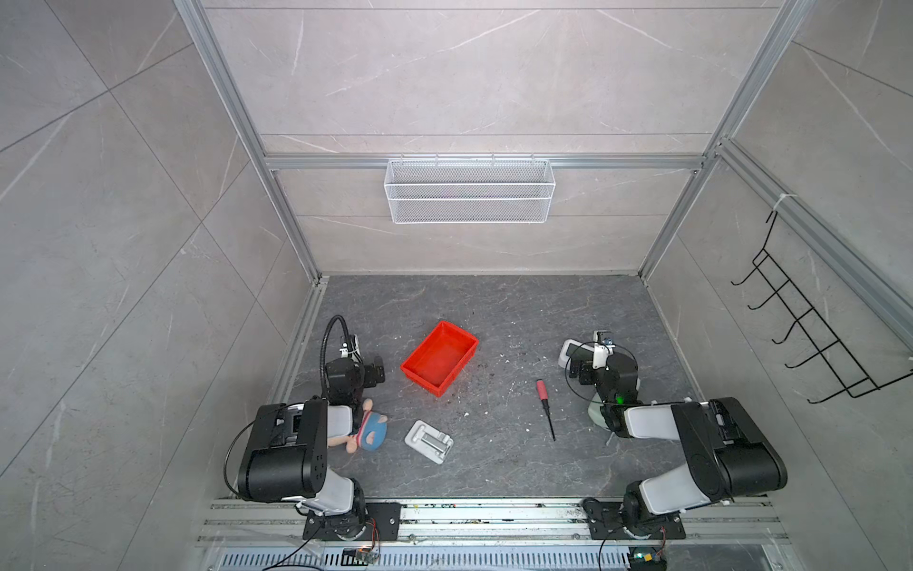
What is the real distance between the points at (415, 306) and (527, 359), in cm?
40.4
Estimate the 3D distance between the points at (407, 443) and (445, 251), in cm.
63.3
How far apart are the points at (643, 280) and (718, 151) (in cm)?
48.6
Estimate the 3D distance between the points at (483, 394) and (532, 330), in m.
0.27
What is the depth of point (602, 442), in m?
0.86
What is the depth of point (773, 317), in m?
0.78
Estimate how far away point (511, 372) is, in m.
0.99
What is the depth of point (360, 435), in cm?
81.0
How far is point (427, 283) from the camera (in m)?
1.21
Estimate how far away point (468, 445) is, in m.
0.86
